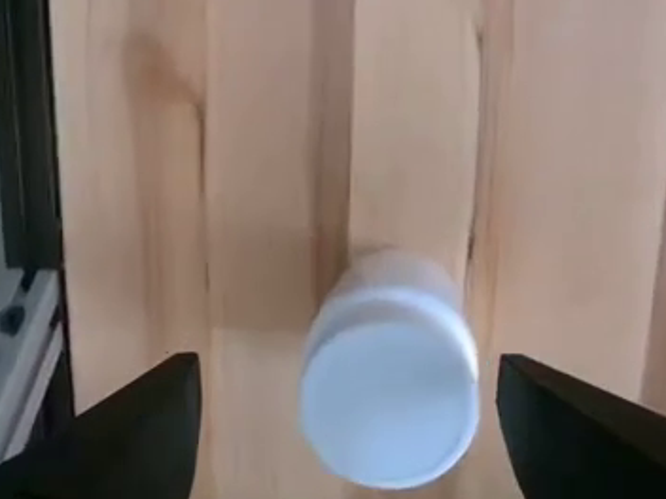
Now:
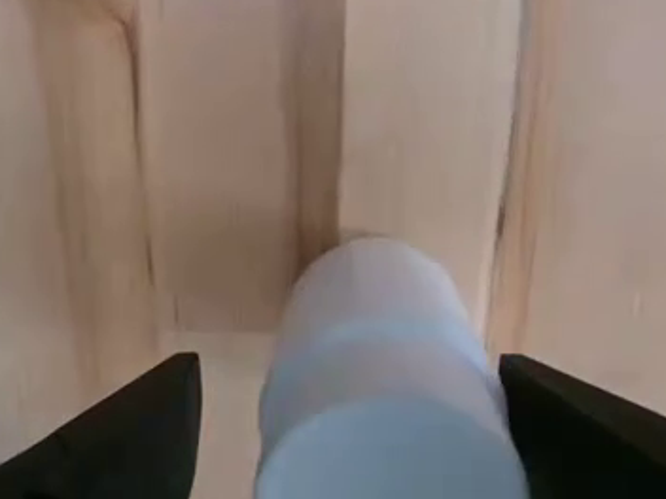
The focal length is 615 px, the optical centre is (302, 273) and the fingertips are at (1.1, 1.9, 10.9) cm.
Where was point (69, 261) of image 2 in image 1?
[147, 272]
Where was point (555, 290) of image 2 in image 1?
[516, 299]
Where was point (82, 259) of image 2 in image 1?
[156, 271]
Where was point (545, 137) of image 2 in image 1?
[502, 182]
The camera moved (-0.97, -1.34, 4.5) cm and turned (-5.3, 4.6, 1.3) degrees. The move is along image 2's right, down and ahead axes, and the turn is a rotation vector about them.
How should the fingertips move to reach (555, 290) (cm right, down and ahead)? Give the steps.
In image 1: (516, 299)
Lens distortion: small
Without the rotation = (516, 299) rotated by (5.3, -4.6, -1.3) degrees = (462, 238)
Disparity in x = 462 - 555 = -93 px
Pixels from centre = 462 - 302 = 160 px
Depth = (focal length · move right - pixels from centre · move ahead) / disparity = (615 · (-0.97) - 160 · 4.5) / (-93) = (-596.55 - 720) / (-93) = -1316.55 / (-93) = 14.2 cm
Right of the camera = (x - centre x) · depth / focal length = (555 - 302) · 14.2 / 615 = 5.8 cm
Down from the camera = (y - centre y) · depth / focal length = (290 - 273) · 14.2 / 615 = 0.4 cm
From the fingertips = (right, down, depth) - fingertips = (5.8, 0.4, 14.2) - (1.1, 1.9, 10.9) = (4.7, -1.5, 3.3) cm
Between the fingers? no
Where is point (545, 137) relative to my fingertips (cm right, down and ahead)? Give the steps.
In image 1: (502, 182)
Lens distortion: small
Without the rotation = (502, 182) rotated by (5.3, -4.6, -1.3) degrees = (449, 122)
Disparity in x = 449 - 545 = -96 px
Pixels from centre = 449 - 302 = 147 px
Depth = (focal length · move right - pixels from centre · move ahead) / disparity = (615 · (-0.97) - 147 · 4.5) / (-96) = (-596.55 - 661.5) / (-96) = -1258.05 / (-96) = 13.1 cm
Right of the camera = (x - centre x) · depth / focal length = (545 - 302) · 13.1 / 615 = 5.2 cm
Down from the camera = (y - centre y) · depth / focal length = (137 - 273) · 13.1 / 615 = -2.9 cm
From the fingertips = (right, down, depth) - fingertips = (5.2, -2.9, 13.1) - (1.1, 1.9, 10.9) = (4.1, -4.8, 2.2) cm
Between the fingers? no
